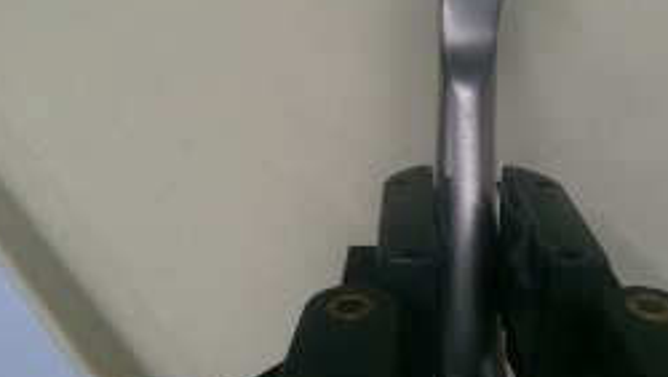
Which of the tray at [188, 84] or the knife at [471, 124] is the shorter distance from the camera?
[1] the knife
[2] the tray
[1]

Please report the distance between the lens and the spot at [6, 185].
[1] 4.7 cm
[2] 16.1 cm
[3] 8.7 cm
[2]

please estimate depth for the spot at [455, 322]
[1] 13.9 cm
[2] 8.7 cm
[2]

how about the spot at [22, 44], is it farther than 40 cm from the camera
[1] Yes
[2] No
[2]

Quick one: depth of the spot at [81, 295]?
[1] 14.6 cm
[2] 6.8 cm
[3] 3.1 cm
[1]

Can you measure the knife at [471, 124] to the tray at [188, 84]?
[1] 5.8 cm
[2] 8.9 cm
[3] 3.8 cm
[2]

